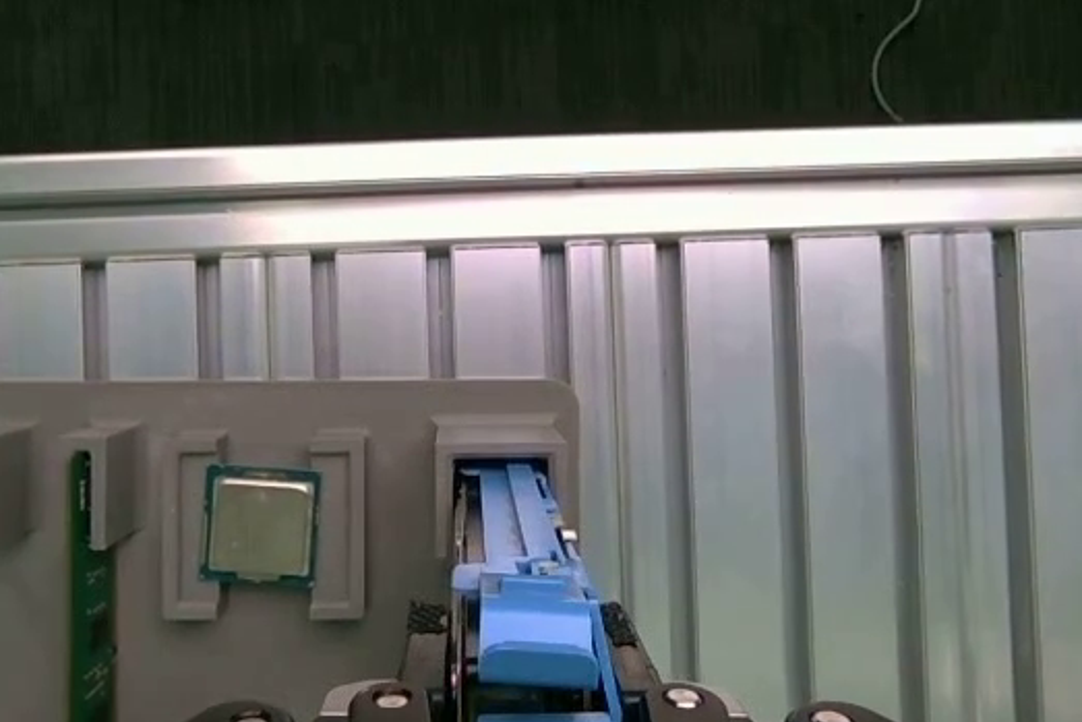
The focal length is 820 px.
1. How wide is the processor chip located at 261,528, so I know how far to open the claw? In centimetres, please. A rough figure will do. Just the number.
4
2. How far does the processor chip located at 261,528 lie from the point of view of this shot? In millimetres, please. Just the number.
258
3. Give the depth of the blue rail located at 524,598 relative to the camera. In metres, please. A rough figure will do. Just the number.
0.14
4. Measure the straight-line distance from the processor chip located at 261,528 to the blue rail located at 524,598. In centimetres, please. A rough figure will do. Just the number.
15
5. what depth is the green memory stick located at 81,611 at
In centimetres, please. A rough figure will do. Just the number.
25
